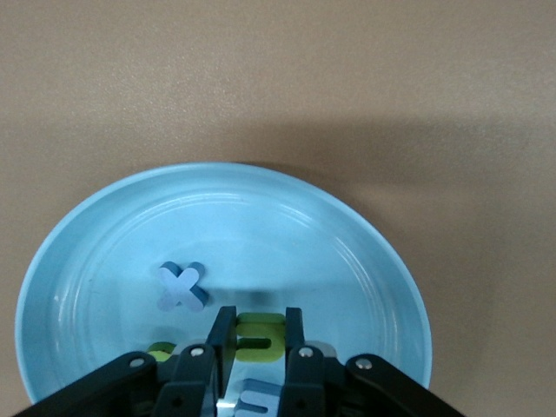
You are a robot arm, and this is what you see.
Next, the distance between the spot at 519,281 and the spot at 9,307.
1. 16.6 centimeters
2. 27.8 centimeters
2. 27.8 centimeters

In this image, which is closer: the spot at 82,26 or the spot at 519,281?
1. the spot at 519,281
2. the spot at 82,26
2. the spot at 82,26

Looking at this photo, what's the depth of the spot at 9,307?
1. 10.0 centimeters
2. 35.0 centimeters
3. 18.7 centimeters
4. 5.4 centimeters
3. 18.7 centimeters

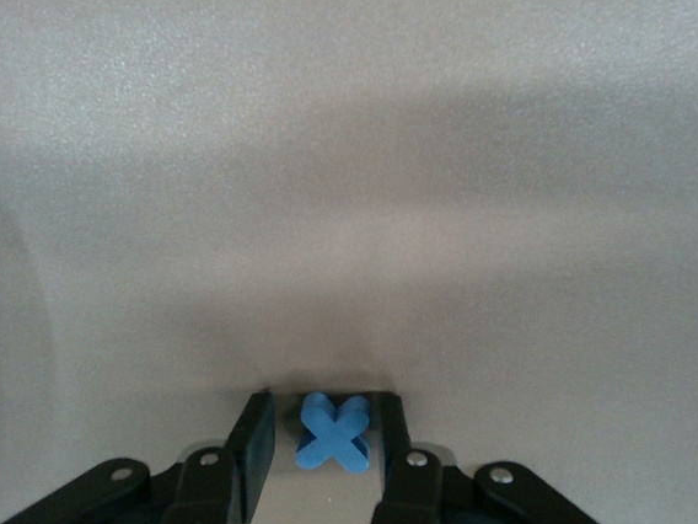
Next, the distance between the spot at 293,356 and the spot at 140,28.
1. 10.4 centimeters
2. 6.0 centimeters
1. 10.4 centimeters

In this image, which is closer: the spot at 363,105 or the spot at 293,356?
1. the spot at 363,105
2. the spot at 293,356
1. the spot at 363,105

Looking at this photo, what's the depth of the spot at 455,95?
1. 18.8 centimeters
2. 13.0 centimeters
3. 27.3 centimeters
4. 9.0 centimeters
2. 13.0 centimeters

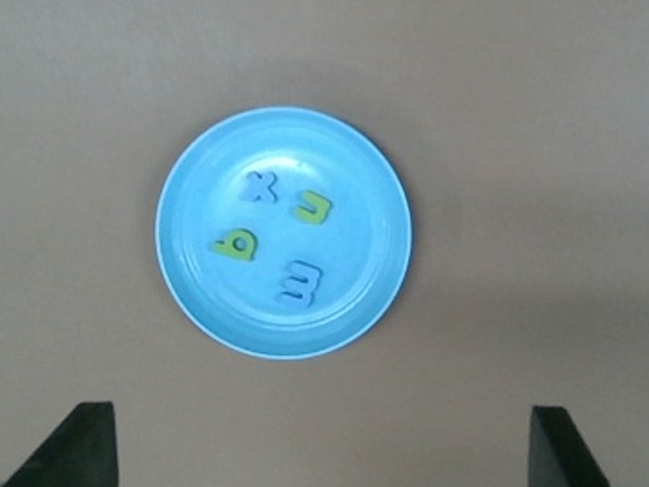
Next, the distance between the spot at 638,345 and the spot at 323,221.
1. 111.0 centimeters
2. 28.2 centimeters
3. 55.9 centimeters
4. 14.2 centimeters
2. 28.2 centimeters

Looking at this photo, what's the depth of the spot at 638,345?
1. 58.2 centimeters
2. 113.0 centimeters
1. 58.2 centimeters

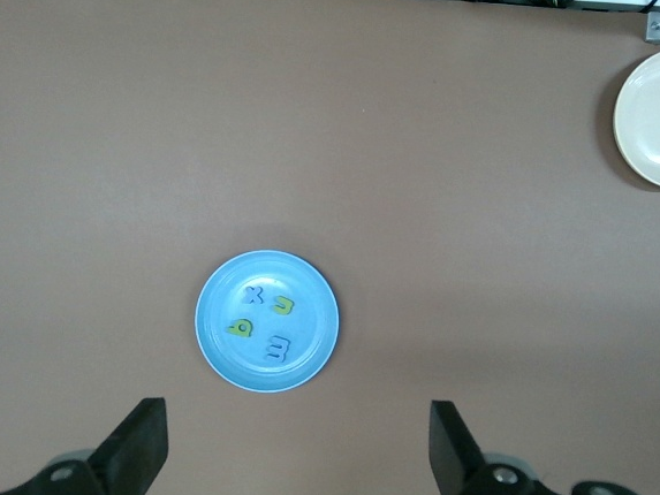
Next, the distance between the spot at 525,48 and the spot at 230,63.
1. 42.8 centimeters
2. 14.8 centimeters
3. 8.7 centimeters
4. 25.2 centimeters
1. 42.8 centimeters

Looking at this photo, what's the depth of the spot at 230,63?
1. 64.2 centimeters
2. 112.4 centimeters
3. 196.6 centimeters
1. 64.2 centimeters

